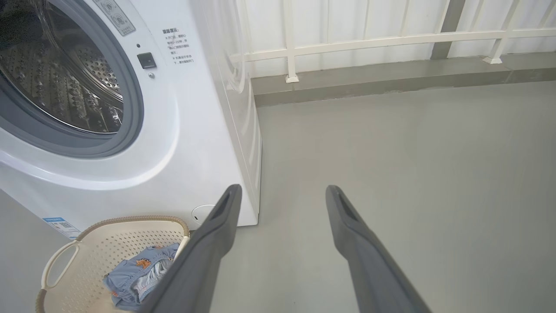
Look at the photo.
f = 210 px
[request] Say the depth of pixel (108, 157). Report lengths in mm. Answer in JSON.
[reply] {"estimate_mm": 428}
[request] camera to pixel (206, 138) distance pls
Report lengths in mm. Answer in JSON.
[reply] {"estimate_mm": 377}
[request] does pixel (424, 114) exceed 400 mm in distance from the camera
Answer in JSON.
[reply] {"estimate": true}
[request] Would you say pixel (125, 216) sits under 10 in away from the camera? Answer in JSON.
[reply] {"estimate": false}
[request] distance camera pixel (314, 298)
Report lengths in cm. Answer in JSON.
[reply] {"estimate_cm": 43.6}
